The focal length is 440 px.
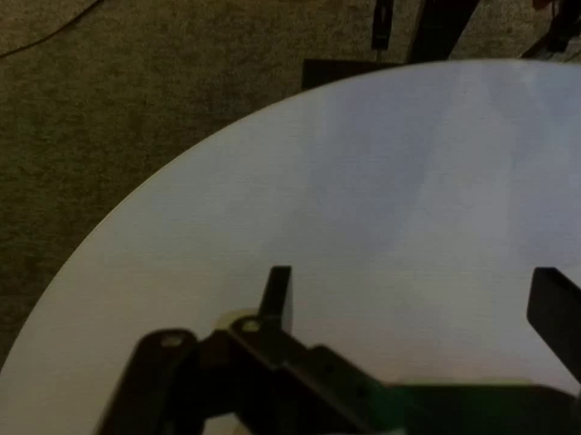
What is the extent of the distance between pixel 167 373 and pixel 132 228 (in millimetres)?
539

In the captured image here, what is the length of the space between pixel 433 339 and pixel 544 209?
8.04 inches

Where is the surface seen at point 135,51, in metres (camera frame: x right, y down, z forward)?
(-0.469, -0.508, 1.404)

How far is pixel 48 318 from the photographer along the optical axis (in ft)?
2.08

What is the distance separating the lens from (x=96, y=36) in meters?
1.43

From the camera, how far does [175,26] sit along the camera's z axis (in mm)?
1376

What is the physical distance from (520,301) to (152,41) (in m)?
1.29

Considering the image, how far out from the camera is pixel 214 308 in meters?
0.58

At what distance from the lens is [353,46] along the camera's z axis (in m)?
1.28

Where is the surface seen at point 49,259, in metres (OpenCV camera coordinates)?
(-0.757, 0.134, 1.479)

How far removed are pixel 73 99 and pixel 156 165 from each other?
0.34 meters

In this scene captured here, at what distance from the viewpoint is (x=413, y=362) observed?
54.0cm

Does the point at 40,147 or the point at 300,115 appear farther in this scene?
the point at 40,147

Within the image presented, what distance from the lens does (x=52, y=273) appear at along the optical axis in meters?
1.48

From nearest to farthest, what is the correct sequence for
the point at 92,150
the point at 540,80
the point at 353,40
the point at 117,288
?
the point at 540,80 < the point at 117,288 < the point at 353,40 < the point at 92,150

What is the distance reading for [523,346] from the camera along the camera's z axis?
51.0 cm

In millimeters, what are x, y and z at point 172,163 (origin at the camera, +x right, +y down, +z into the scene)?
(-151, -70, 589)

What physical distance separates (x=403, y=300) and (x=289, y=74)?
37.49 inches

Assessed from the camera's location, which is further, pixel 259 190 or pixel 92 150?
pixel 92 150

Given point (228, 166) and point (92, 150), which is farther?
point (92, 150)

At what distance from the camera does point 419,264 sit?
531 mm

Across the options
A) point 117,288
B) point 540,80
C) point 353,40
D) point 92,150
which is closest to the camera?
point 540,80

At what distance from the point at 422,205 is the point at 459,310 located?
5.38 inches
